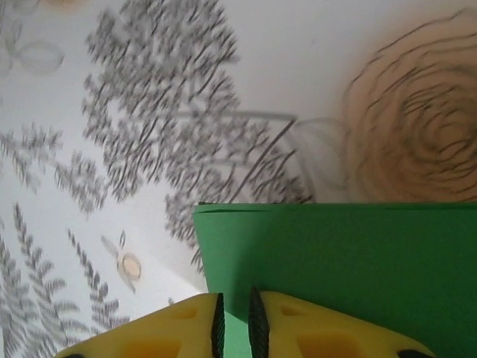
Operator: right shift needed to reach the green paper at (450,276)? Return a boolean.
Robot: True
